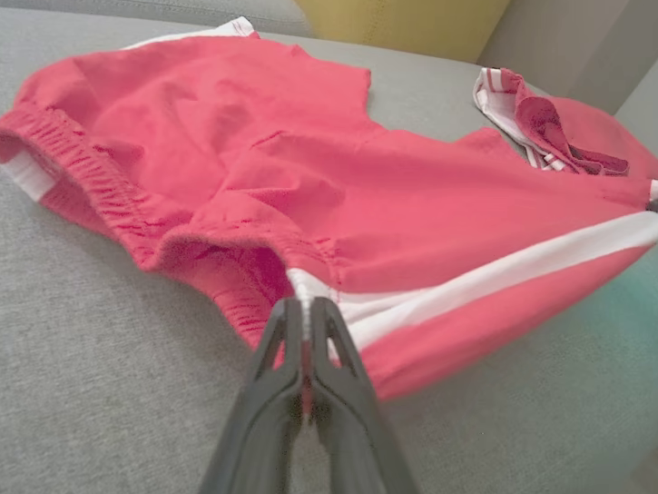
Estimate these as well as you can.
Q: Could you estimate how far the surface at (446,147) is from the camera in centimeters? Just the number.
A: 27.9
Q: what depth is the surface at (615,164) at
Measure in centimeters. Just the number.
A: 37.9
Q: how far between the surface at (117,357) and the surface at (619,140)
Measure in centimeters. Just the number.
A: 45.2
Q: Need the closer of the surface at (338,207) and the surface at (619,140) to the camera.
A: surface at (338,207)
Q: Which is closer to where the photo was taken from, the surface at (547,359) or the surface at (117,357)?
A: surface at (117,357)
